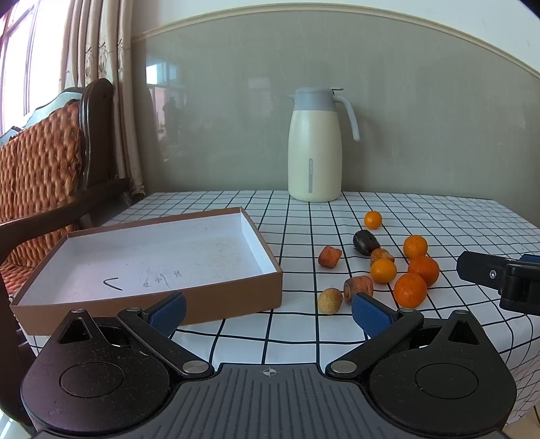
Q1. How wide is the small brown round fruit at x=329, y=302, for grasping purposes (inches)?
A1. 1.0 in wide.

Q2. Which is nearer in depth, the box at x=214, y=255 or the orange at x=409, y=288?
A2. The orange is closest.

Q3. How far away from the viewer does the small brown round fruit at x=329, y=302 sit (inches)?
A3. It's about 9.6 in away.

